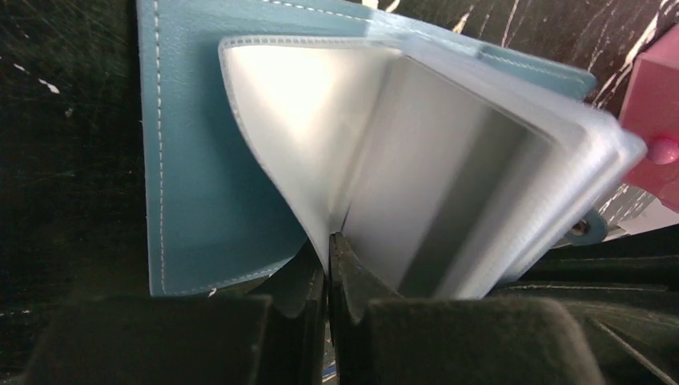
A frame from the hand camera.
ok so the surface at 181,192 and the surface at 568,143, which one is further away from the camera in this shot
The surface at 181,192
How far apart, point to point, are the surface at 78,253 and the surface at 258,210? No need to be exact.
0.05 m
Can you estimate how far the surface at 294,92 is from the surface at 568,143? No need to be exact.
0.07 m
